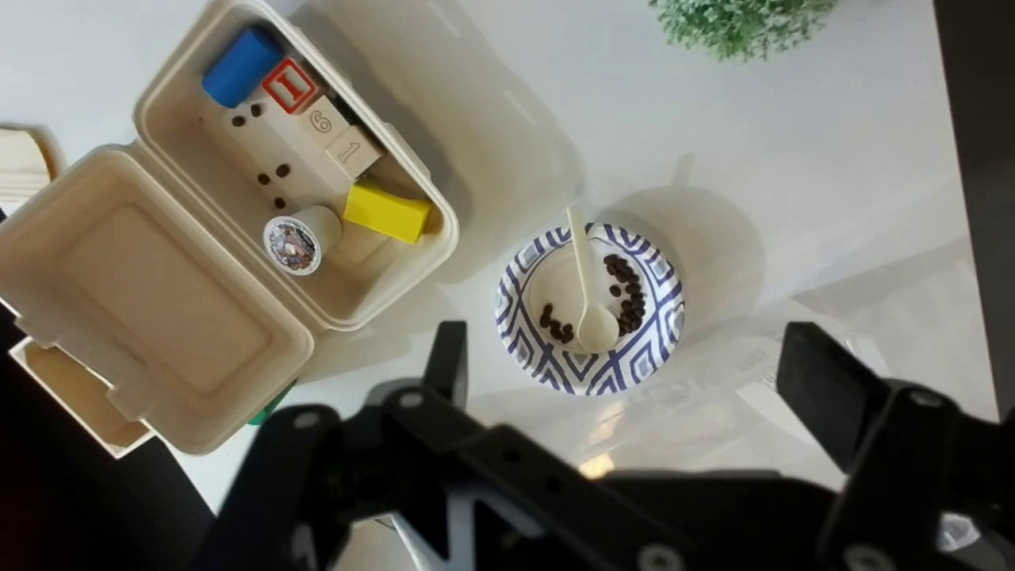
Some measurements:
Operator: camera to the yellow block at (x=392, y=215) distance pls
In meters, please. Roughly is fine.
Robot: It's about 0.46 meters away.
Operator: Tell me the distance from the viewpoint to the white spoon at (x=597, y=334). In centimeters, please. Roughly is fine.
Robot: Around 50 centimeters.
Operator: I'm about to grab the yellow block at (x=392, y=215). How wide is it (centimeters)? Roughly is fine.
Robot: About 3 centimeters.
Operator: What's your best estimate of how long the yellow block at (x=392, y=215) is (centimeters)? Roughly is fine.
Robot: 6 centimeters or so.
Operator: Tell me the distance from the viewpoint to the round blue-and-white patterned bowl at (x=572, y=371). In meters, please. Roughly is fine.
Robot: It's 0.50 meters away.
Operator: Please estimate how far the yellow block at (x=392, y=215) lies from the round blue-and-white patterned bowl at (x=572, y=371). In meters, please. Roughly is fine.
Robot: ~0.20 meters
